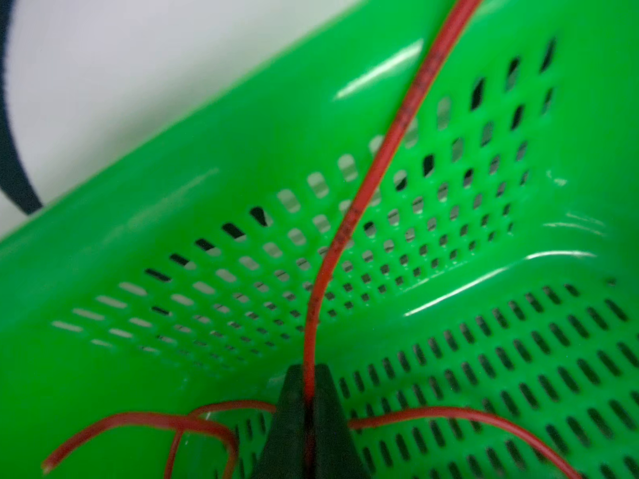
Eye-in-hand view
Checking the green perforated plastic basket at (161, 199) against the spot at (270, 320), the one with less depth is the green perforated plastic basket at (161, 199).
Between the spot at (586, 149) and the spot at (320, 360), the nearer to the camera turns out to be the spot at (586, 149).
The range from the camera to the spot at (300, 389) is 0.081 metres.
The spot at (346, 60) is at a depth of 0.047 metres.
